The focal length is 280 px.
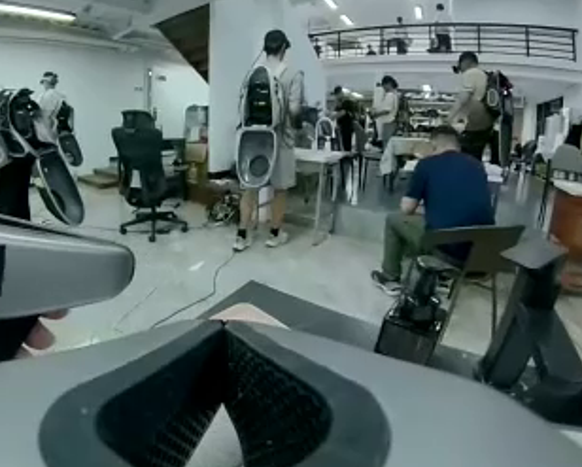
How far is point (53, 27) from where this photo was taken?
2749 mm

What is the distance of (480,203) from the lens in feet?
4.640

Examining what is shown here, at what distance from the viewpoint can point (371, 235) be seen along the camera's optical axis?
275.2 centimetres

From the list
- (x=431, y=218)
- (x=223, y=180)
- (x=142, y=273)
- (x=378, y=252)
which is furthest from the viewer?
(x=223, y=180)

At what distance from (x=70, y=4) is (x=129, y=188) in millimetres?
2999

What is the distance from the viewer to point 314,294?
6.168ft

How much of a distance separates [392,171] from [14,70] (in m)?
5.622

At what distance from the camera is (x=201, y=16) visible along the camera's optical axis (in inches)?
125.23

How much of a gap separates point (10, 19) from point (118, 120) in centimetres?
257.4

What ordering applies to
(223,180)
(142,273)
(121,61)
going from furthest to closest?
(121,61), (223,180), (142,273)

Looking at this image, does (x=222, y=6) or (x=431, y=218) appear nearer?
(x=431, y=218)

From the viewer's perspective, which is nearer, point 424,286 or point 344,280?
point 424,286

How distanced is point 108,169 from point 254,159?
3811 mm

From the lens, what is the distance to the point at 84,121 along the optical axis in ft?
12.875

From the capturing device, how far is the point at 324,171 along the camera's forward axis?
235.9cm

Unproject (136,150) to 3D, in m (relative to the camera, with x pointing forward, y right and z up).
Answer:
(2.027, -1.239, 0.658)

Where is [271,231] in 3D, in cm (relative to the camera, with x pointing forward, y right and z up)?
(249.7, -16.8, 1.4)

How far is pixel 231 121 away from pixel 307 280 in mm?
2399

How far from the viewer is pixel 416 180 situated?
1617mm

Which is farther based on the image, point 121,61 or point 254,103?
point 121,61

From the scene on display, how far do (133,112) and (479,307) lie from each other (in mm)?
2875

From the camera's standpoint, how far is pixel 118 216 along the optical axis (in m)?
2.796

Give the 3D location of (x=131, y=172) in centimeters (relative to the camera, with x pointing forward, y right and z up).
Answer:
(214.4, -134.8, 49.1)
